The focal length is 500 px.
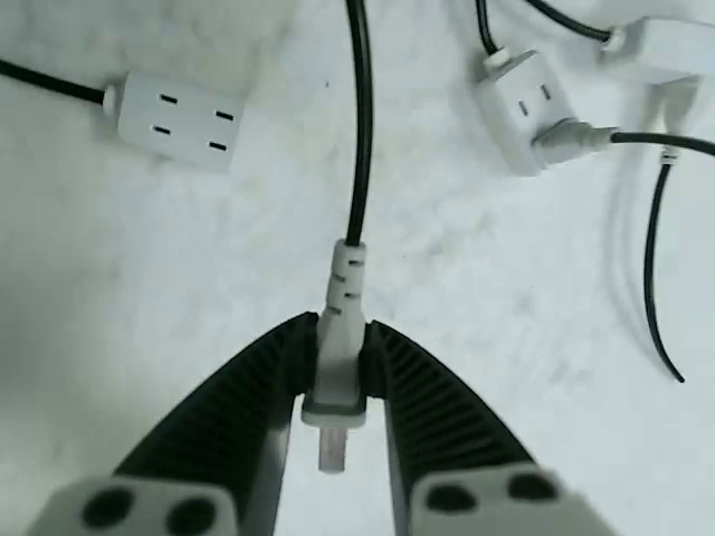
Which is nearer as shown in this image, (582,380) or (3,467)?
(3,467)

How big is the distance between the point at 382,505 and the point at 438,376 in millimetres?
179

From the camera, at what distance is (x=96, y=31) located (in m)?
0.21

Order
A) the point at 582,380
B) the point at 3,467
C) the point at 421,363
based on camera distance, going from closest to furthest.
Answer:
1. the point at 421,363
2. the point at 3,467
3. the point at 582,380

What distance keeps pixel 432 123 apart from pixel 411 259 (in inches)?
2.54

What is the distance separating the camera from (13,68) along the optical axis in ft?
0.66

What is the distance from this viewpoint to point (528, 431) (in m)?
0.27

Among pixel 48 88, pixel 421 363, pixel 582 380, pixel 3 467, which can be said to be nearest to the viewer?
pixel 421 363

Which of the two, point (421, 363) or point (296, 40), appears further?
point (296, 40)

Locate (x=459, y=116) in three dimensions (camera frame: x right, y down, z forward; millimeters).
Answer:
(42, -71, 236)

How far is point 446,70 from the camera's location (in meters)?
0.23

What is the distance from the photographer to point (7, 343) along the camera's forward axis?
8.71 inches

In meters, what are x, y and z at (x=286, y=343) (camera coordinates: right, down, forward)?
(-0.020, 0.018, 0.122)

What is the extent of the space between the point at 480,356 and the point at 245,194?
14.1 cm

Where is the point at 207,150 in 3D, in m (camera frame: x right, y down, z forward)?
(-0.066, -0.048, 0.205)

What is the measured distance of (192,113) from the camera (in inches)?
7.96

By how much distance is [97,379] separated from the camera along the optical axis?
22.9cm

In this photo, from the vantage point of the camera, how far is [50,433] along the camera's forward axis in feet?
0.75

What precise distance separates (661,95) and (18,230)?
0.30 m

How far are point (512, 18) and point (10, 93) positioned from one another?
0.712ft

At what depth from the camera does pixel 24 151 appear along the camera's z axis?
21.0 centimetres

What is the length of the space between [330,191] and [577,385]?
166 mm

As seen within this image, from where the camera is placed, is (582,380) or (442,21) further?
(582,380)
